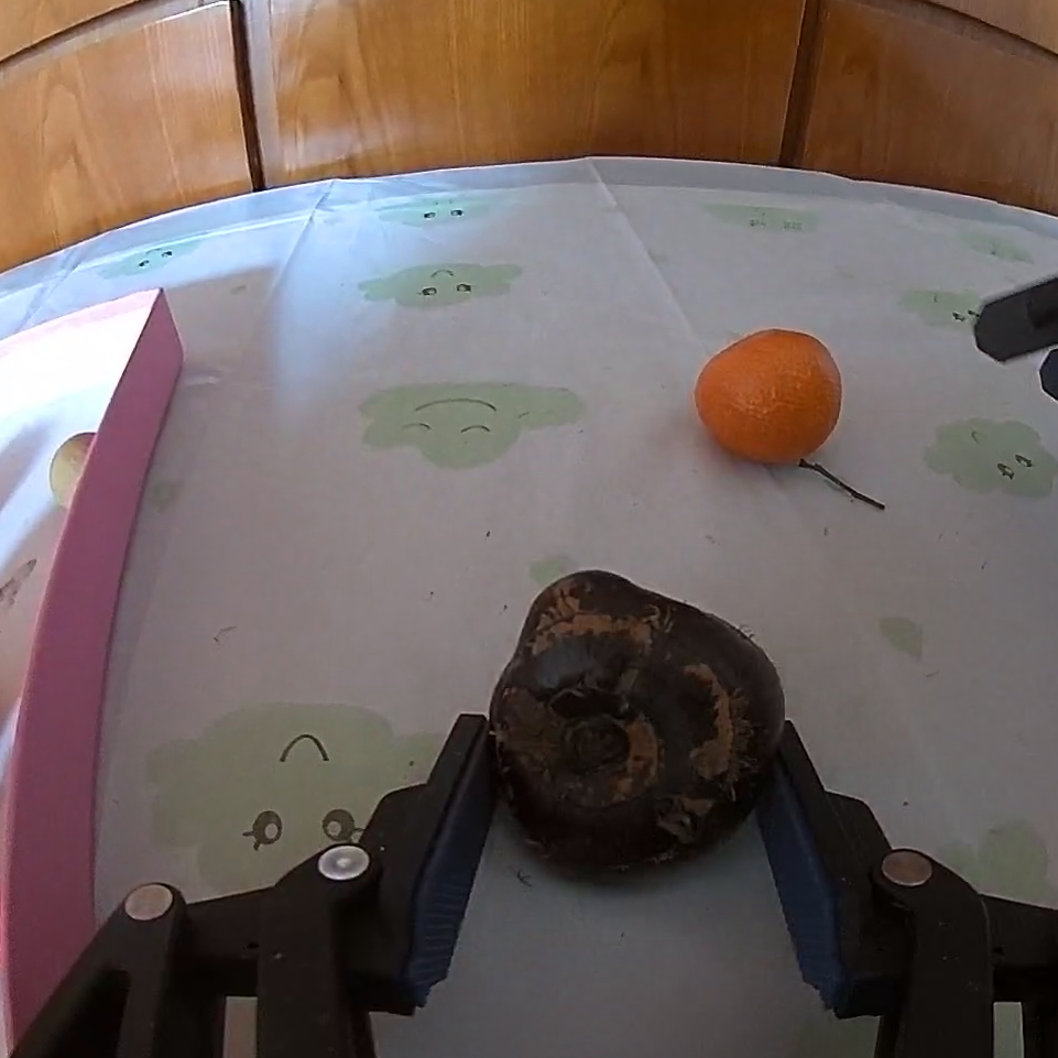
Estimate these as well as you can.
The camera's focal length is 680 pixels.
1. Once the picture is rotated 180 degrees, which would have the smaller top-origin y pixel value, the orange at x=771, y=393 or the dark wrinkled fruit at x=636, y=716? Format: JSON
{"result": "the dark wrinkled fruit"}
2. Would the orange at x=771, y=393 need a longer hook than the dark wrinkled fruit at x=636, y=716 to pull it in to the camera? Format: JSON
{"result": "yes"}
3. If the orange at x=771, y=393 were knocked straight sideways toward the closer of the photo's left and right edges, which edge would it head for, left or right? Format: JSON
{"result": "right"}
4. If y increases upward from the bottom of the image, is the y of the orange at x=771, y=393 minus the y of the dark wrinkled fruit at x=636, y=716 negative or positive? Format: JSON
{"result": "positive"}
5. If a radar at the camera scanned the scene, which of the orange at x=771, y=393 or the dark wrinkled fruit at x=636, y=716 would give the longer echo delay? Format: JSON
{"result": "the orange"}
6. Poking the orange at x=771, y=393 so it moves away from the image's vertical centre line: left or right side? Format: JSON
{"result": "left"}
